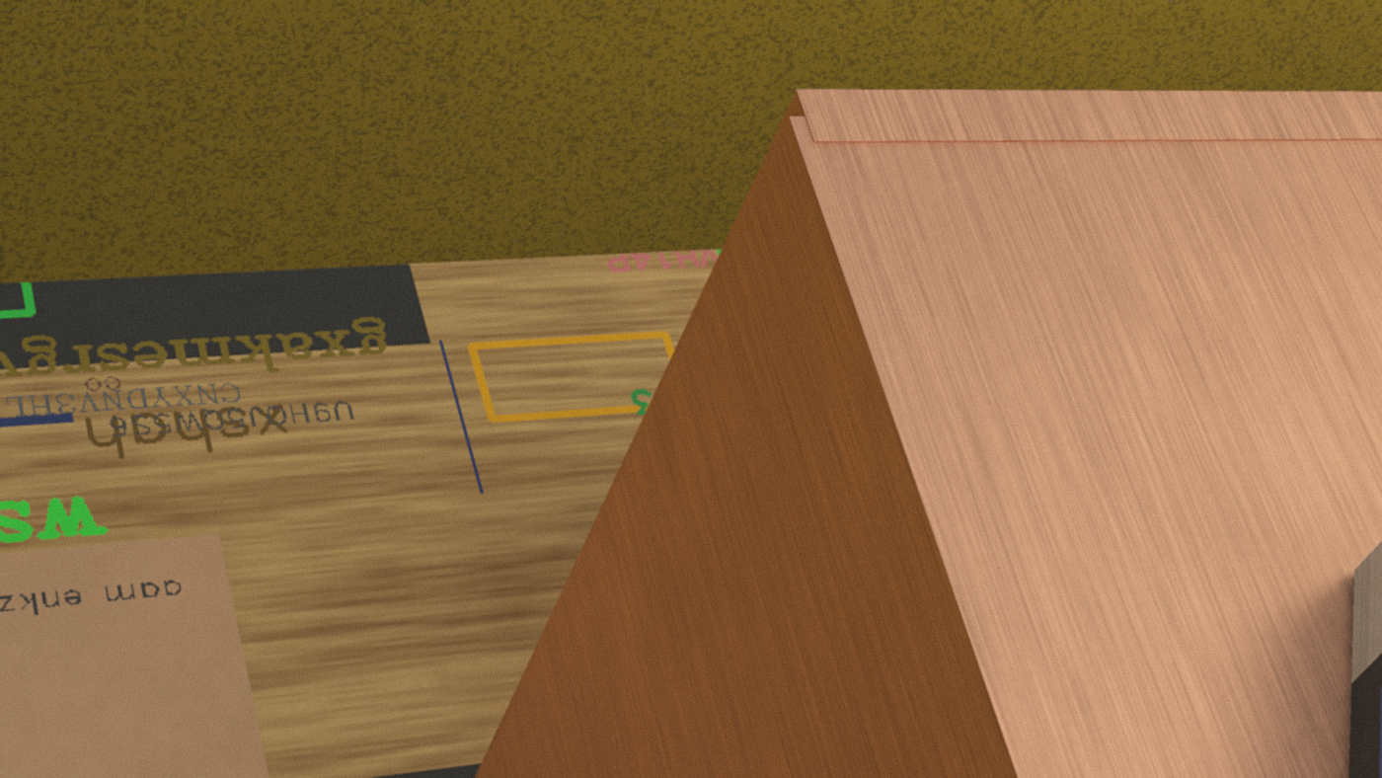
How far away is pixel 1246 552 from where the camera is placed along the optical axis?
48.4 cm

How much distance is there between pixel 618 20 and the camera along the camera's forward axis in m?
1.23

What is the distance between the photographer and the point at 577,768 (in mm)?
661

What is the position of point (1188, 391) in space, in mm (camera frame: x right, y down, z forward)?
(100, 0, 504)

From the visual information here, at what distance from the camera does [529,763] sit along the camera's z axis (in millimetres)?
699

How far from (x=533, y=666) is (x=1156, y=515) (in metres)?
0.25

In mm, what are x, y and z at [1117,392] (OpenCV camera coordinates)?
(85, 1, 499)

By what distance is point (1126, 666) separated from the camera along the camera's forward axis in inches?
18.09

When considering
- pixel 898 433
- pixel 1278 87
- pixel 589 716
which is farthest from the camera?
pixel 1278 87

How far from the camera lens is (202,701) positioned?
751 millimetres

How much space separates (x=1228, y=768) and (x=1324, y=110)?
0.590 feet

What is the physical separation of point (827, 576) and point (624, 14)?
2.463ft

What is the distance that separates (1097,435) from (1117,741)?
0.223ft

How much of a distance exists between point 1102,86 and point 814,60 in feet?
0.61

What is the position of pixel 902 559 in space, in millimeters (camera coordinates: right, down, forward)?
(40, 32, 477)

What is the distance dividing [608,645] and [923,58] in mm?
740

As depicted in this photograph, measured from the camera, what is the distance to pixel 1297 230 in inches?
21.31

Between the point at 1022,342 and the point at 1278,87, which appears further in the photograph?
the point at 1278,87

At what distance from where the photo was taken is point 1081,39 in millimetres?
1345

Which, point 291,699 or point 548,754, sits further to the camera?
point 291,699

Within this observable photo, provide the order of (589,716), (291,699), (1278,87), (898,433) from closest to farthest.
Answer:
1. (898,433)
2. (589,716)
3. (291,699)
4. (1278,87)

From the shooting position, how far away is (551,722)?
0.68 m
